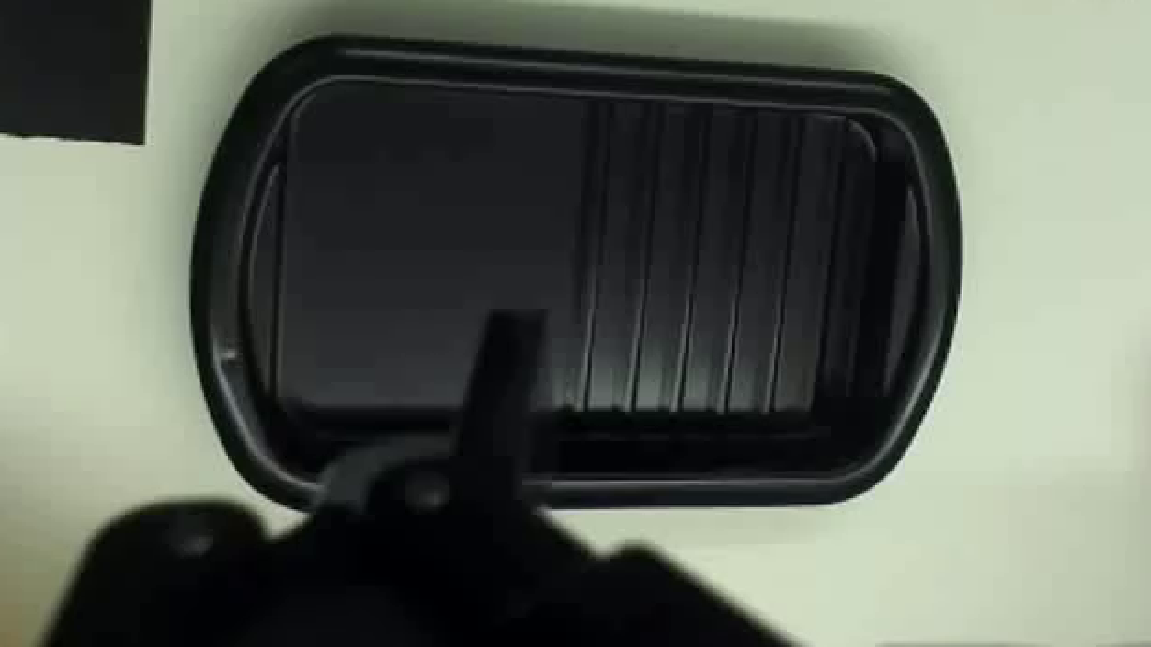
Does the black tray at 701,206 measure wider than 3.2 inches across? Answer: yes
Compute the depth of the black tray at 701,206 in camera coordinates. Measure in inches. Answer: about 18.6 inches
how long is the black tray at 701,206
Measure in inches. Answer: about 10.0 inches
